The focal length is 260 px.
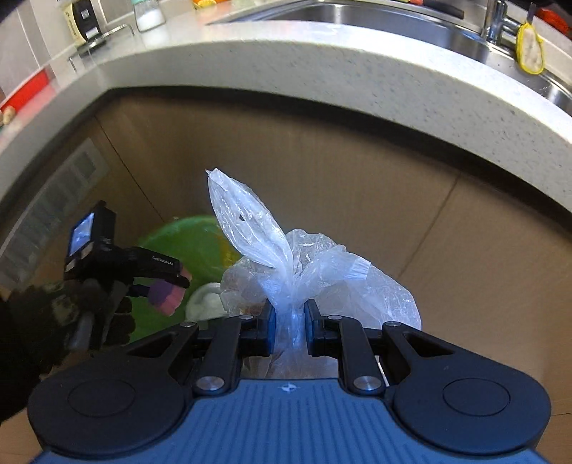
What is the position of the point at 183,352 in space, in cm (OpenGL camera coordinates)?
(-3.2, -3.3, -7.0)

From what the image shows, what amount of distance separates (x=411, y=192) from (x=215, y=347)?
24.6cm

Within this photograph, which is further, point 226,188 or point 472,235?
point 472,235

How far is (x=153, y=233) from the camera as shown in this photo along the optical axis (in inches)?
18.31

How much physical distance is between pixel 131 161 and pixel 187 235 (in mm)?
183

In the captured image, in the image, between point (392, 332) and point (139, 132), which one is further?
point (139, 132)

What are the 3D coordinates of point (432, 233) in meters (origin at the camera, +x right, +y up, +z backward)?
(0.163, 0.010, -0.276)

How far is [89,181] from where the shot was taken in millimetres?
343

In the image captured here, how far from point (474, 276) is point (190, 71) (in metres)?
0.42

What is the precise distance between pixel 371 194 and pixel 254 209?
197mm

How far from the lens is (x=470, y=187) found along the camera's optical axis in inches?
7.90

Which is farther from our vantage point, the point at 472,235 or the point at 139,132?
the point at 139,132

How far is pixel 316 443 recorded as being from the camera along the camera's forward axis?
0.04 meters

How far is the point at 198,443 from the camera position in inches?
1.45

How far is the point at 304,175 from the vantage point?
1.055 ft

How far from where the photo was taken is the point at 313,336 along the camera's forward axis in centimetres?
9.2

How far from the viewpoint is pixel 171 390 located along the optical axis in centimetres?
4.9
